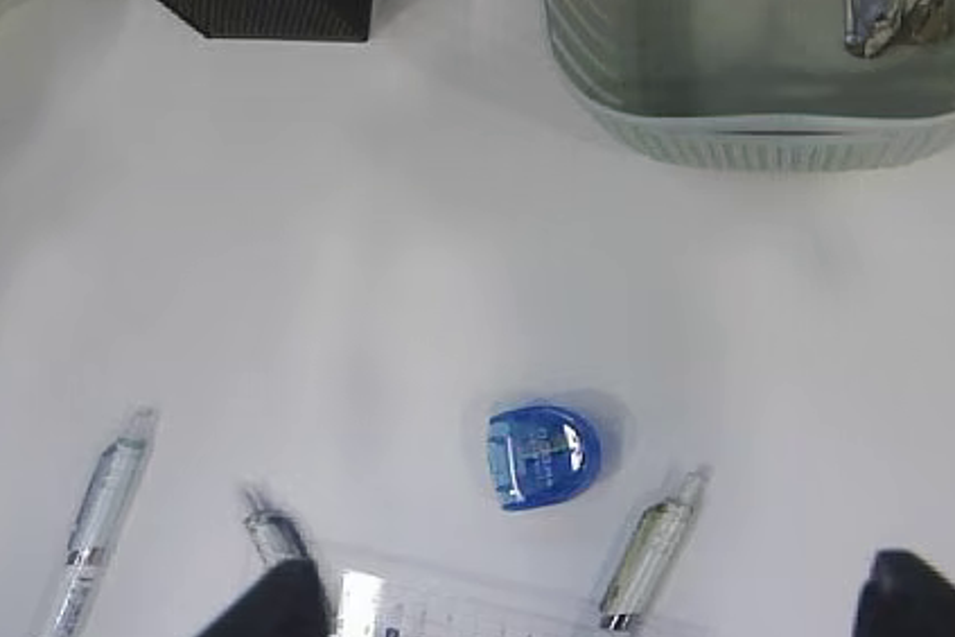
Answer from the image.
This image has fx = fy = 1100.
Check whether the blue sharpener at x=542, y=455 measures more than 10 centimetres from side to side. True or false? False.
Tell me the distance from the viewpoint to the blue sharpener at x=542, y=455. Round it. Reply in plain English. Measured from the camera, the blue sharpener at x=542, y=455 is 40 centimetres away.
